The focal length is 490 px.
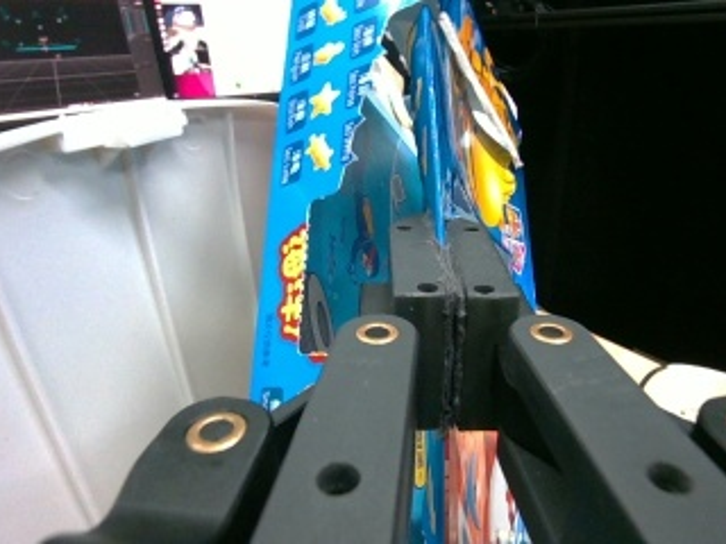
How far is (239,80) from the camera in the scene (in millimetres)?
1911

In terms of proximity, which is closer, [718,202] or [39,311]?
[39,311]

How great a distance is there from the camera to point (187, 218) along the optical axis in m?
0.126

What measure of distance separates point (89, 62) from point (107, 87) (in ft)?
0.278

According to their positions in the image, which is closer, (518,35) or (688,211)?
(688,211)

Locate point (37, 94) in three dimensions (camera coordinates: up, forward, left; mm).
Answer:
(538, 1554, 978)

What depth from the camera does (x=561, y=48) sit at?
4.336 feet

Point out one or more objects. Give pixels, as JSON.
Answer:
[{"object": "carton", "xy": [327, 168]}]

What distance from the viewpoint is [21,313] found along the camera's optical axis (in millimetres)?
98

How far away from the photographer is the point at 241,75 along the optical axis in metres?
1.911

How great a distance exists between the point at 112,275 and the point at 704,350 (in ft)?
4.597

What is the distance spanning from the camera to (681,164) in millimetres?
1111

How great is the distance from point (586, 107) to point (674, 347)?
0.686m

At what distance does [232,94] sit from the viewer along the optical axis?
6.295ft

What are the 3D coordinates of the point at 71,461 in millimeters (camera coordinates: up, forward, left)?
(-41, 110, 62)

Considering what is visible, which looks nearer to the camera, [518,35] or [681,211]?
[681,211]

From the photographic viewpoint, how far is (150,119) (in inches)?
4.22

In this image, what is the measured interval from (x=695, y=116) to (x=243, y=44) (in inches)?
60.18
